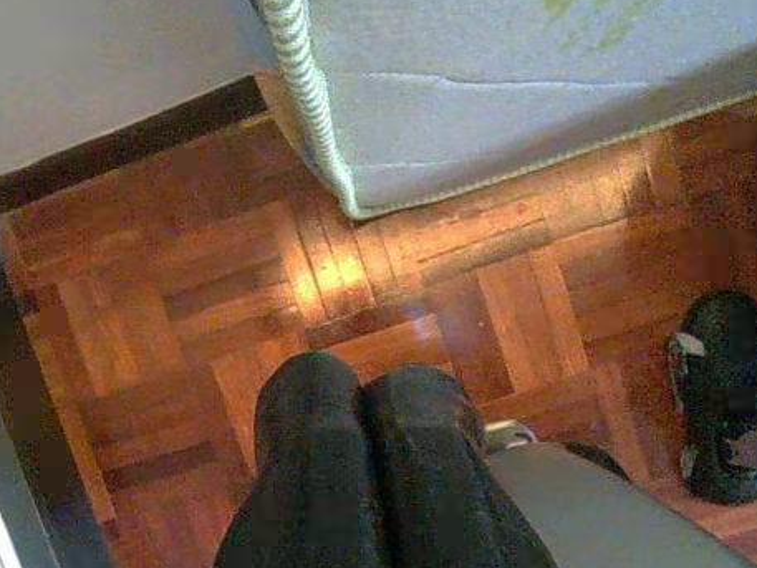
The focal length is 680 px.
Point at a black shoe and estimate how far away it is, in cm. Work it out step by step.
Pixel: (719, 345)
Edge pixels: (712, 294), (732, 503)
Size in pixels = √((732 − 712)² + (503 − 294)²) = 210 px
Real size ≈ 19.7 cm
Distance from the camera = focal length × real size / size in pixels = 680 × 19.7 / 210 = 63.8 cm
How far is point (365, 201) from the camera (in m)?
0.525
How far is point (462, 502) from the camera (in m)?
0.065
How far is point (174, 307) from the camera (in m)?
0.684
